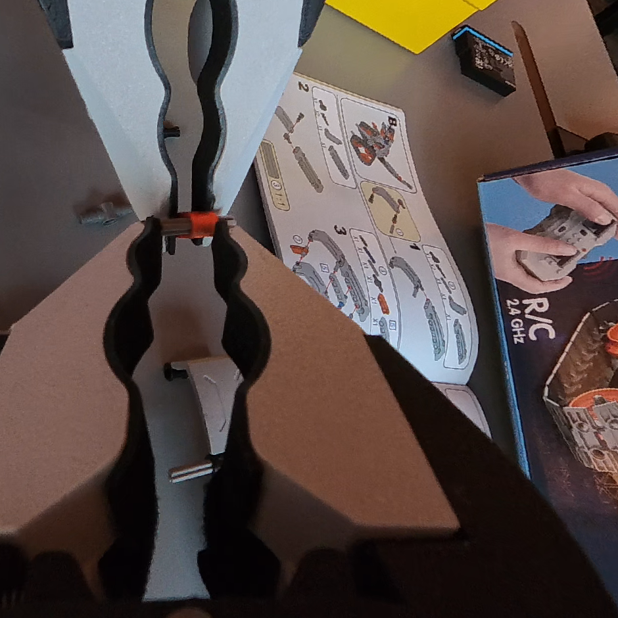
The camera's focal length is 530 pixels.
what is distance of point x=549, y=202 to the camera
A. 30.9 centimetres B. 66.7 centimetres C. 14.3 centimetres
A
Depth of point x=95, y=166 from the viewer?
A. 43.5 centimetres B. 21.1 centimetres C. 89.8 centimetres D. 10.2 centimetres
B
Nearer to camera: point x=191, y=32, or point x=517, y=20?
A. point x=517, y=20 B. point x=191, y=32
B
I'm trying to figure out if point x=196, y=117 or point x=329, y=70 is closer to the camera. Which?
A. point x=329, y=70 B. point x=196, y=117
B
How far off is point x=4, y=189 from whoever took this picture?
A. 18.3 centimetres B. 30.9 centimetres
A
